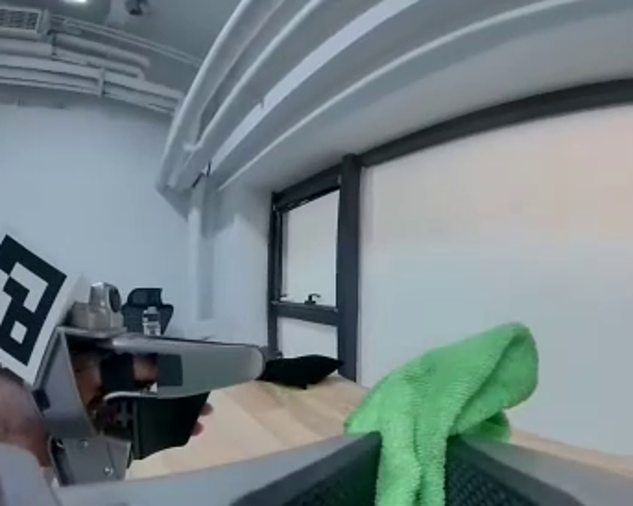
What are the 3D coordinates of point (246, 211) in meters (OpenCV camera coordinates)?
(-0.516, -0.304, 2.159)

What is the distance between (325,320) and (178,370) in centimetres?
147.4

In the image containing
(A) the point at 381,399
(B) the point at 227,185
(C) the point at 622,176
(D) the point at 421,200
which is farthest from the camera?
(B) the point at 227,185

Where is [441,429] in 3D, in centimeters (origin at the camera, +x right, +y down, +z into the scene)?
(4.1, 6.2, 7.8)

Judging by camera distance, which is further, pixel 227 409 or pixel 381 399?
pixel 227 409

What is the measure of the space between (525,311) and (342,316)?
0.91m

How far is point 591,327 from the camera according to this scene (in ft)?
1.78

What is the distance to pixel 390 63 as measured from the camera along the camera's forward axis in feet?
3.16

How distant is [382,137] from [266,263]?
1.29 metres

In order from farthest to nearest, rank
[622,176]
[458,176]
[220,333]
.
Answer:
[220,333]
[458,176]
[622,176]

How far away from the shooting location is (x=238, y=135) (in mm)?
1799

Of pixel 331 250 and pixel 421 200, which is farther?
pixel 331 250

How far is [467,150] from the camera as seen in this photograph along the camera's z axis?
0.99 metres

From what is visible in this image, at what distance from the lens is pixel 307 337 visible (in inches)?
70.24

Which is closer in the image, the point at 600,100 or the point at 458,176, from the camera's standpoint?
the point at 600,100

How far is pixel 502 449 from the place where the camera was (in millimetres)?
61

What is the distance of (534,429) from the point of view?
63.3 cm

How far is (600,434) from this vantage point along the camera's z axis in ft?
1.45

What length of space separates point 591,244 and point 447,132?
70.8cm

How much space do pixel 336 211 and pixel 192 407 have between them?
59.47 inches

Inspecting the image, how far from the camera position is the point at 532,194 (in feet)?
2.49

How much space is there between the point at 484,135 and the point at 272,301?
1.74 m

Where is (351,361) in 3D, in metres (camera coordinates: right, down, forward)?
(0.164, 0.565, 1.402)
